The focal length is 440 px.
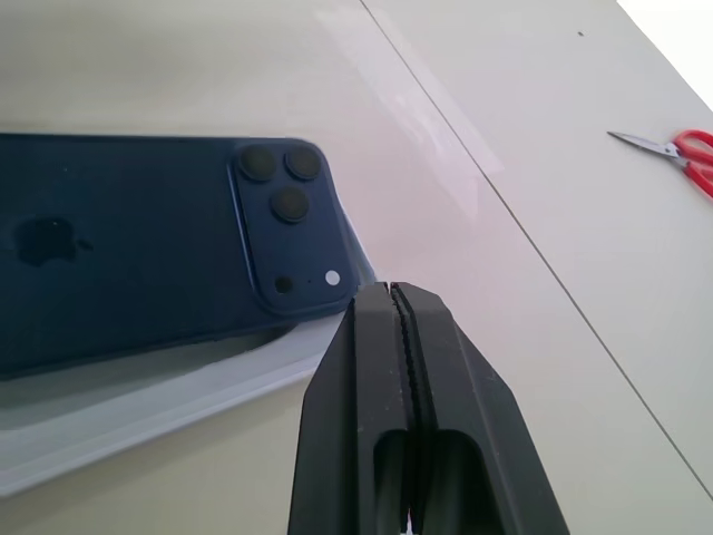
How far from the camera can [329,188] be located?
0.610ft

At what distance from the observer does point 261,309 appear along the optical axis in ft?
0.49

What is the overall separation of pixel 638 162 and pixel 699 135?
0.08 meters

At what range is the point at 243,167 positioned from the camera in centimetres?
17.0

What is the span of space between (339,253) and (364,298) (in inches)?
3.69

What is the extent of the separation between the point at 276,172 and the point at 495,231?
0.14m

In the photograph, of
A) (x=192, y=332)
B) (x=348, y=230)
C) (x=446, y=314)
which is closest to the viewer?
(x=446, y=314)

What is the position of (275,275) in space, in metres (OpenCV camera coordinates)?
(-0.027, 0.003, 0.158)

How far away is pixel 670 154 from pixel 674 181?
2.3 cm

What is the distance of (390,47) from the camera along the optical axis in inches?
12.13

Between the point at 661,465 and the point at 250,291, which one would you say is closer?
the point at 250,291

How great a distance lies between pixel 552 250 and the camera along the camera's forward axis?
273 millimetres

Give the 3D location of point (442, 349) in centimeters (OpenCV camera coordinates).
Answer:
(1.4, 1.3, 6.9)

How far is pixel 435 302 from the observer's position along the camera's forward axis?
8.0cm

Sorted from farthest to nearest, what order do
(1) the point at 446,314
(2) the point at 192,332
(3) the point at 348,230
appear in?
(3) the point at 348,230 → (2) the point at 192,332 → (1) the point at 446,314

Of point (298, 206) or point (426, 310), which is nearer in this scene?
point (426, 310)

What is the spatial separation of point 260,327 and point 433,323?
87mm

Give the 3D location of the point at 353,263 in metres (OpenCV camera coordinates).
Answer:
(0.001, -0.001, 0.179)

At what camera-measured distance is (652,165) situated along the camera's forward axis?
37.0 cm

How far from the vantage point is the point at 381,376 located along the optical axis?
0.06 m

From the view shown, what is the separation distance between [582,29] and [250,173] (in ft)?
1.40

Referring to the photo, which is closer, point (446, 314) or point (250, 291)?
point (446, 314)

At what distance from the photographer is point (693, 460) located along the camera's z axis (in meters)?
0.24
